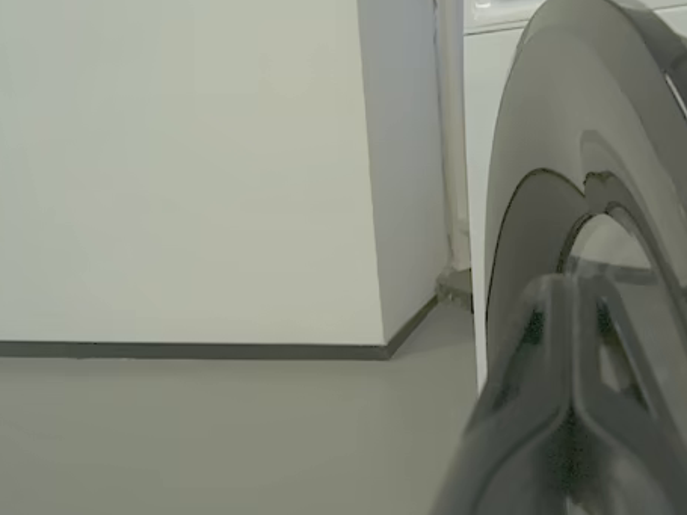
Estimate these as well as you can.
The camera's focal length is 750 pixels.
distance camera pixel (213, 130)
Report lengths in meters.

1.63 m or so.

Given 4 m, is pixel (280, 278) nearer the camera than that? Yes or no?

yes

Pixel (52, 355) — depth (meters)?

1.94 m from the camera.

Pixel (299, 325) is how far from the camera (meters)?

About 1.70 m from the camera.

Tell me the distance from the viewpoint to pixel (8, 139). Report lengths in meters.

Maybe 1.82 m.

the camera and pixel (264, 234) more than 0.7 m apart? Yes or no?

yes

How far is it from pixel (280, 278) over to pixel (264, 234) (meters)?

Around 0.10 m.

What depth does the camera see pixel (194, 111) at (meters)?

Close to 1.64 m.

